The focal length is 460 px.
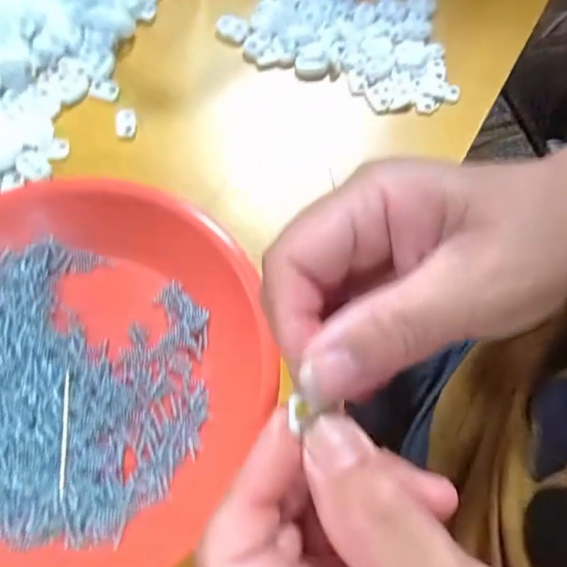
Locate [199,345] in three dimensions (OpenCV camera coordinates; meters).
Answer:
(-0.044, 0.032, 0.241)

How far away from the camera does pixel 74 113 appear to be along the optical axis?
11.37 inches

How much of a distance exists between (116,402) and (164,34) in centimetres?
25.1

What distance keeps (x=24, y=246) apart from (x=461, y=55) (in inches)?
19.03

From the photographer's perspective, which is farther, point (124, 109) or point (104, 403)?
point (124, 109)

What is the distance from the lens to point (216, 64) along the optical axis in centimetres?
32.6

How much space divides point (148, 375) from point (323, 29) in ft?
0.839

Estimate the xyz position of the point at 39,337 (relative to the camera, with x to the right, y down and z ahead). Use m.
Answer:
(-0.124, 0.027, 0.232)

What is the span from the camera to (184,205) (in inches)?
9.68

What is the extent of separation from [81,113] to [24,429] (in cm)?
19.1

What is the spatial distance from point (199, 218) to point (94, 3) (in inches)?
7.18

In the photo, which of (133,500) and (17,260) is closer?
(133,500)

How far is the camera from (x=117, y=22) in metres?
0.310

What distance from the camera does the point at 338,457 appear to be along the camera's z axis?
12.2 cm

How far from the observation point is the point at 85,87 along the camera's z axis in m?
0.297

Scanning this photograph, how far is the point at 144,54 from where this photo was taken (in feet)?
1.026

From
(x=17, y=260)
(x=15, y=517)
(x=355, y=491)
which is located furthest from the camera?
(x=17, y=260)

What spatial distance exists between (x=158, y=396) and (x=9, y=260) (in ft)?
0.360

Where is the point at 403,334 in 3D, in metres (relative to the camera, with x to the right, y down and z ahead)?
(0.033, 0.014, 0.124)

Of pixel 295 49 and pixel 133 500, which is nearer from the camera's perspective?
pixel 133 500

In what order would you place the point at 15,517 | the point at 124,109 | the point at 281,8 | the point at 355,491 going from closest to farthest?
1. the point at 355,491
2. the point at 15,517
3. the point at 124,109
4. the point at 281,8

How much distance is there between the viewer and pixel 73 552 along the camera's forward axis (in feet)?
0.643

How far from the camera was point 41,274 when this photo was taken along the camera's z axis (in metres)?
0.246
